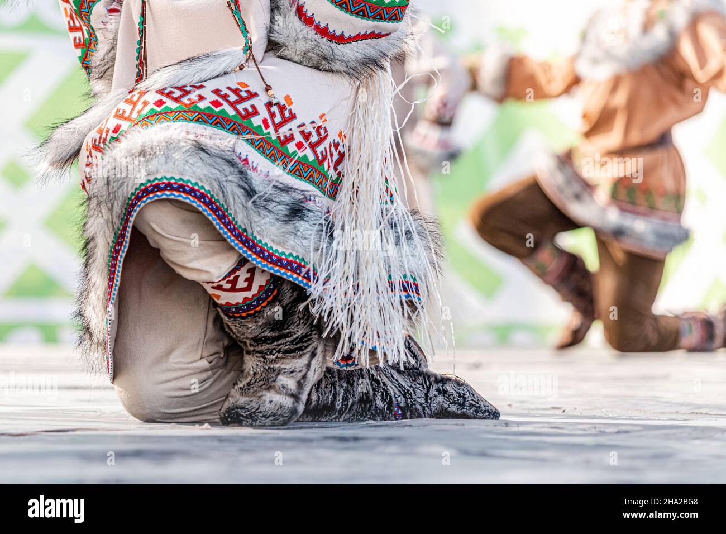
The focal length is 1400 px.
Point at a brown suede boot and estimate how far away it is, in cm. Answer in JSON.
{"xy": [566, 287], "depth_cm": 454.4}
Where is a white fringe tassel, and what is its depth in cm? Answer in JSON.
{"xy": [372, 241], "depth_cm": 227.3}
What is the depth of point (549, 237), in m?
4.458
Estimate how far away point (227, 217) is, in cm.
214.3
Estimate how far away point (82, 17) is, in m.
2.429
